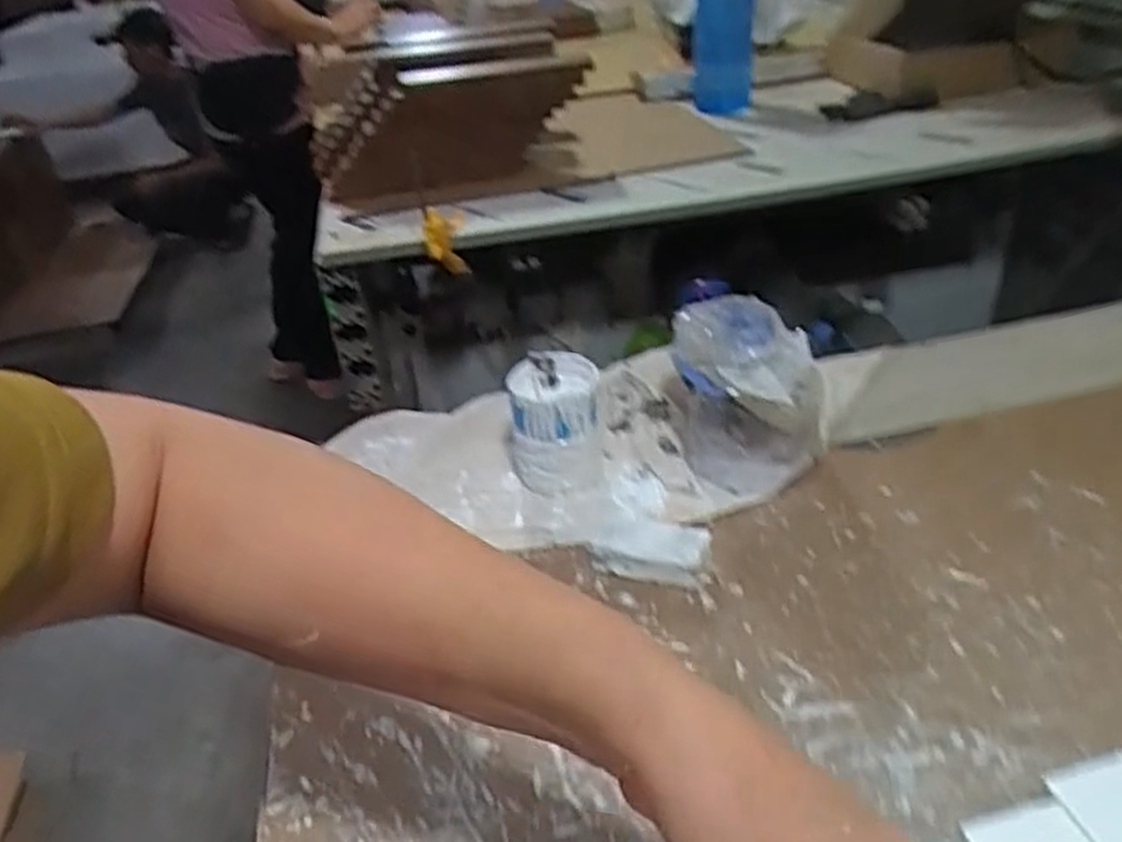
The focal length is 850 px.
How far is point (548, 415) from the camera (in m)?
0.598
